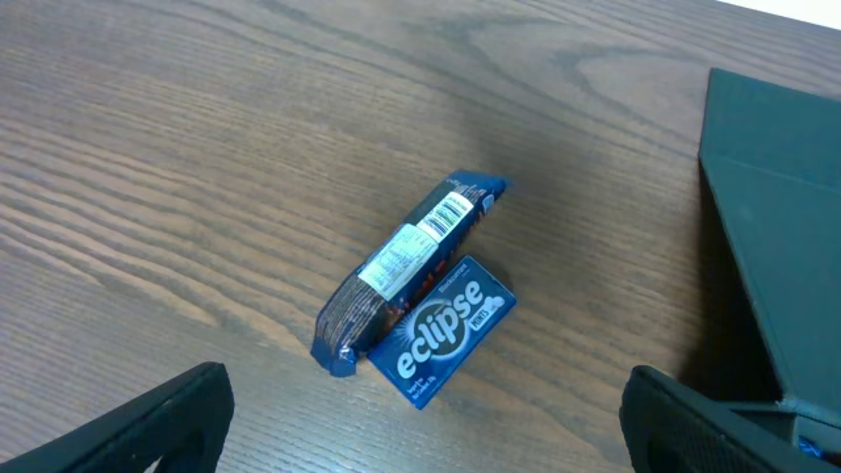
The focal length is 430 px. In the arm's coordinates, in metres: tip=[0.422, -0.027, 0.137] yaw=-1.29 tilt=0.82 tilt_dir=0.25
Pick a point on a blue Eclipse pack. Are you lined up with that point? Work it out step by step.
Blue Eclipse pack: pixel (440, 329)
Spot straight below the gripper: (411, 396)
Gap right in the image: about 0.014 m
Gap up in the image: about 0.033 m
Image right, in the arm's axes = (cos(yaw), sin(yaw)) = (cos(-1.29), sin(-1.29)) = (0.277, -0.961)
Image up, in the arm's axes = (-sin(yaw), cos(yaw)) = (0.961, 0.277)
Move = gap right * image right + gap up * image up = 0.014 * (0.277, -0.961) + 0.033 * (0.961, 0.277) = (0.036, -0.004) m
Target = tip + move = (0.422, -0.027) + (0.036, -0.004) = (0.458, -0.031) m
Length of the move = sqrt(0.036^2 + (-0.004)^2) = 0.036 m
Lined up (within 0.02 m)? 0.036 >= 0.02, so no
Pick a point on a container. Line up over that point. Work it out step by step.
Container: pixel (775, 224)
Spot straight below the gripper: (411, 396)
Gap right in the image: about 0.202 m
Gap up in the image: about 0.092 m
Image right, in the arm's axes = (cos(yaw), sin(yaw)) = (cos(-1.29), sin(-1.29)) = (0.277, -0.961)
Image up, in the arm's axes = (-sin(yaw), cos(yaw)) = (0.961, 0.277)
Move = gap right * image right + gap up * image up = 0.202 * (0.277, -0.961) + 0.092 * (0.961, 0.277) = (0.144, -0.169) m
Target = tip + move = (0.422, -0.027) + (0.144, -0.169) = (0.566, -0.196) m
Length of the move = sqrt(0.144^2 + (-0.169)^2) = 0.222 m
Lined up to begin with (within 0.02 m)? 0.222 >= 0.02, so no
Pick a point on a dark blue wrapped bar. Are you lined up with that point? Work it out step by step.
Dark blue wrapped bar: pixel (401, 270)
Spot straight below the gripper: (411, 396)
Gap right in the image: about -0.007 m
Gap up in the image: about 0.062 m
Image right, in the arm's axes = (cos(yaw), sin(yaw)) = (cos(-1.29), sin(-1.29)) = (0.277, -0.961)
Image up, in the arm's axes = (-sin(yaw), cos(yaw)) = (0.961, 0.277)
Move = gap right * image right + gap up * image up = -0.007 * (0.277, -0.961) + 0.062 * (0.961, 0.277) = (0.058, 0.024) m
Target = tip + move = (0.422, -0.027) + (0.058, 0.024) = (0.480, -0.003) m
Length of the move = sqrt(0.058^2 + 0.024^2) = 0.063 m
Lined up (within 0.02 m)? 0.063 >= 0.02, so no
